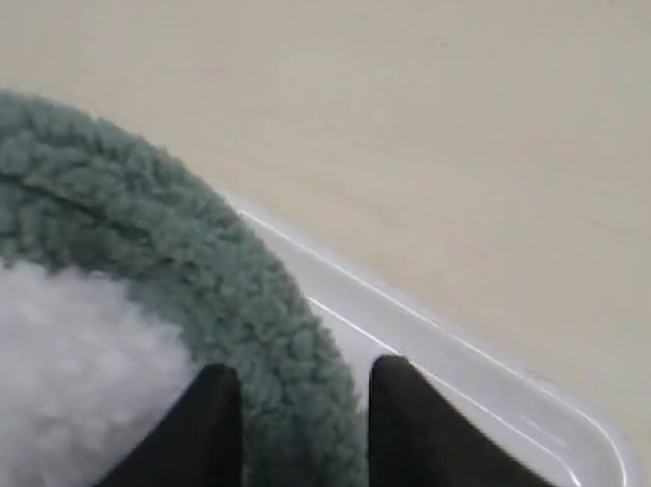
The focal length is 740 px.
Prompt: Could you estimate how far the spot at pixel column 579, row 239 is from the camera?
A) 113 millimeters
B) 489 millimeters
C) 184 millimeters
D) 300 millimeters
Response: D

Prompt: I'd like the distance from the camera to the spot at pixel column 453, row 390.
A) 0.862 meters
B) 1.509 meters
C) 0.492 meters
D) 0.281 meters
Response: D

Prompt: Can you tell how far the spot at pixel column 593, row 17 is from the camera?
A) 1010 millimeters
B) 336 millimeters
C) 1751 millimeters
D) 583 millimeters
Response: B

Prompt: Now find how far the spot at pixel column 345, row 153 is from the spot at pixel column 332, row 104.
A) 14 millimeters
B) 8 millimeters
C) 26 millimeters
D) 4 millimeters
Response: C

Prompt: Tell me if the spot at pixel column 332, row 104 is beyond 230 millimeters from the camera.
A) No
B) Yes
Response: B

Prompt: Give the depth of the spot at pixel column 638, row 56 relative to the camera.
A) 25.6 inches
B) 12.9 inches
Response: B

